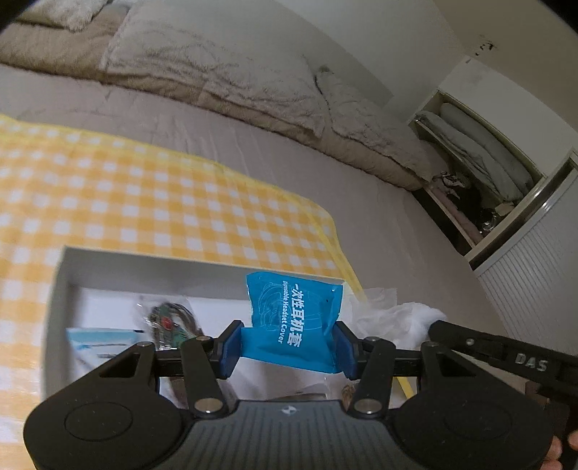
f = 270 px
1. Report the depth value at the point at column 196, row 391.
6.6 cm
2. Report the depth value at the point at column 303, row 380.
25.4 cm
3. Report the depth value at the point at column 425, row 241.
87.2 cm
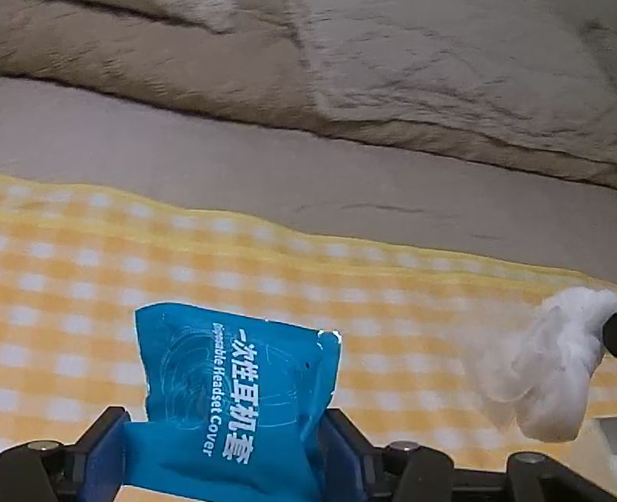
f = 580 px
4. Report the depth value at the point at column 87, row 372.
34.4 cm
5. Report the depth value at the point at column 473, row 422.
42.6 cm
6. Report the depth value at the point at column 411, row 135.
85.0 cm
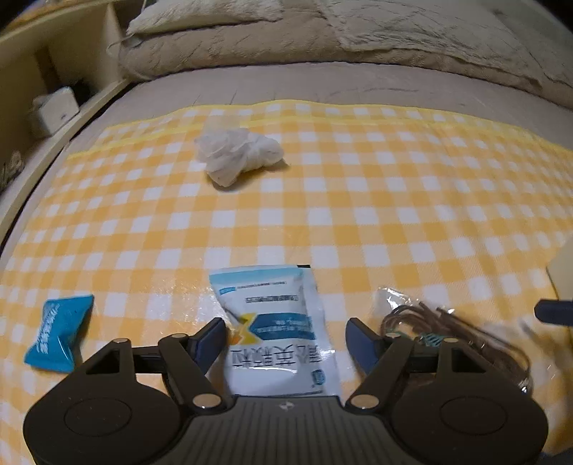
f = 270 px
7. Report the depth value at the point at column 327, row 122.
28.8 cm
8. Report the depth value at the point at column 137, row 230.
20.4 cm
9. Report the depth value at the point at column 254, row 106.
31.6 cm
